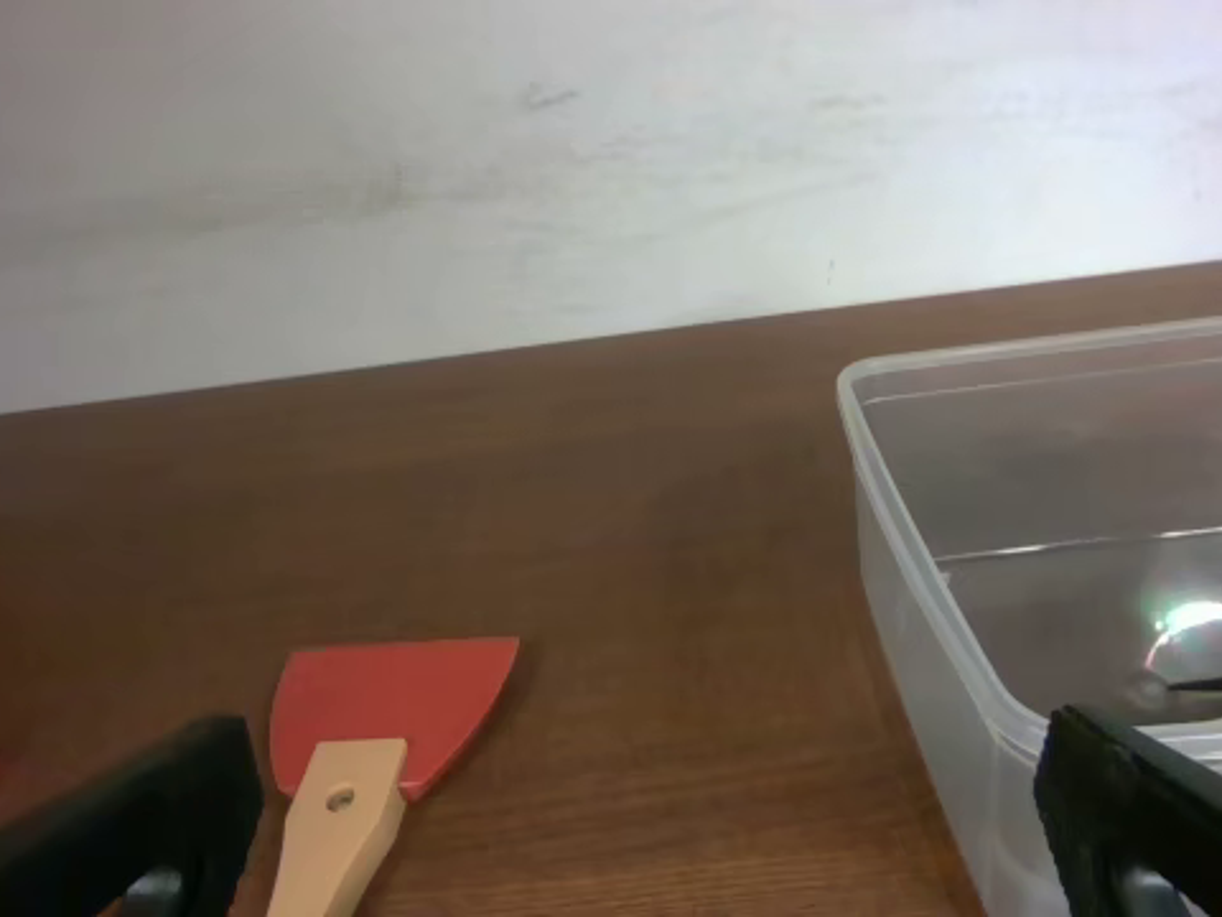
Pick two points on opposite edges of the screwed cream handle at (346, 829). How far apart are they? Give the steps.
Real span ≈ 3.6 cm
Edges: (286, 818), (393, 839)
Apparent span = √((393 - 286)² + (839 - 818)²) = 109 px
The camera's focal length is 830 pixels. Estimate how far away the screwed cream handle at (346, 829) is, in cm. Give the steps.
Depth = focal length × real span / apparent span = 830 × 3.6 / 109 = 27.4 cm
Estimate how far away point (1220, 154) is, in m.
0.572
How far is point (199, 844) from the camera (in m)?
0.084
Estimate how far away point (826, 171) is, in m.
0.568
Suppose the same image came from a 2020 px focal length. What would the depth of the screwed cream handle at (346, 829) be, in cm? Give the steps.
Depth = focal length × real span / apparent span = 2020 × 3.6 / 109 = 66.7 cm
